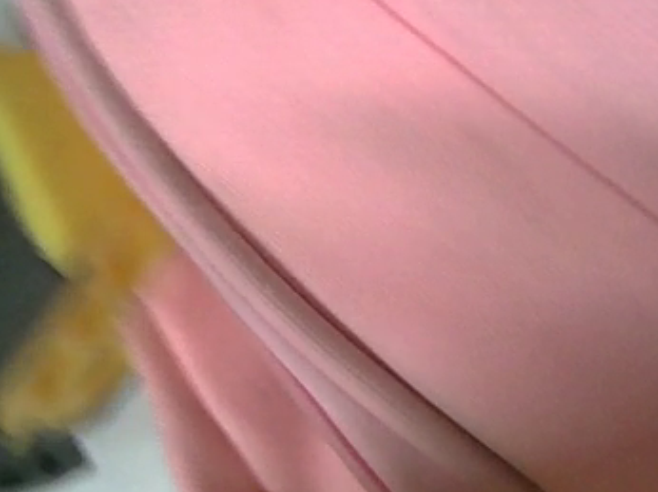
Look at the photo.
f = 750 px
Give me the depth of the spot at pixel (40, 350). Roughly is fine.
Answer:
Approximately 4in.
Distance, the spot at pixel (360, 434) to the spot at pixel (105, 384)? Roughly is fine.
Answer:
My estimate is 3in.
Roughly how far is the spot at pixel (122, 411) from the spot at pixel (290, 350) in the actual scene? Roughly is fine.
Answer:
It's about 7in.
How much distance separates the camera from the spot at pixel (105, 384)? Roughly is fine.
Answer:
6in from the camera.
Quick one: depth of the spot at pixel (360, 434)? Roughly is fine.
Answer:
Estimated at 4in.
